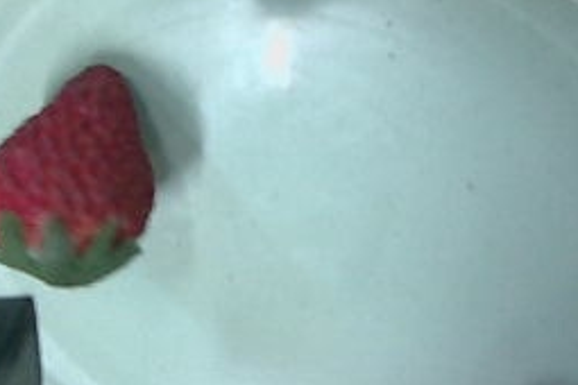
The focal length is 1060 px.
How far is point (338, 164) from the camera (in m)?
0.192
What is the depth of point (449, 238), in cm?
19.5
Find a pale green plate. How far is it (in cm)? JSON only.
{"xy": [459, 123], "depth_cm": 18.0}
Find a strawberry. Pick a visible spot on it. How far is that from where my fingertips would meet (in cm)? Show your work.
Where the fingertips would meet: at (354, 319), depth ≈ 15.9 cm
Strawberry: at (66, 180), depth ≈ 17.9 cm
Forward = object depth - fingertip depth = 17.9 - 15.9 = 2.0 cm
Right of the fingertips ≈ -4.7 cm
Down from the fingertips ≈ -1.9 cm
Distance = sqrt(forward^2 + right^2 + down^2) = sqrt(2.0^2 + (-4.7)^2 + (-1.9)^2) = 5.4 cm
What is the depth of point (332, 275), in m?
0.207
